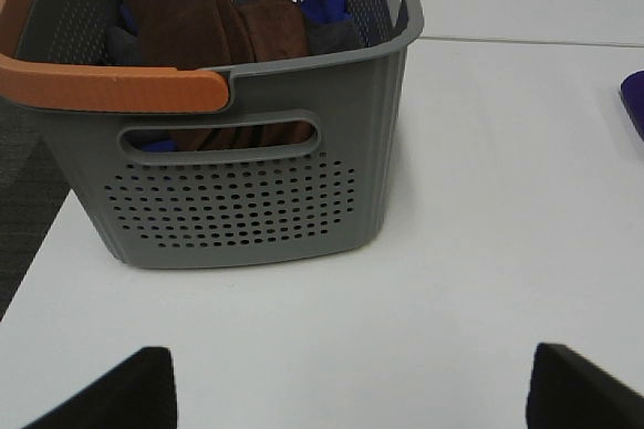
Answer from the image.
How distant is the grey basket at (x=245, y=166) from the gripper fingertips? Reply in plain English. The Euclidean distance from the gripper fingertips to the grey basket at (x=245, y=166) is 255 mm.
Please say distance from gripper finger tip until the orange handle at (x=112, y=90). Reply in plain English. The separation between the fingertips and the orange handle at (x=112, y=90) measures 243 mm.
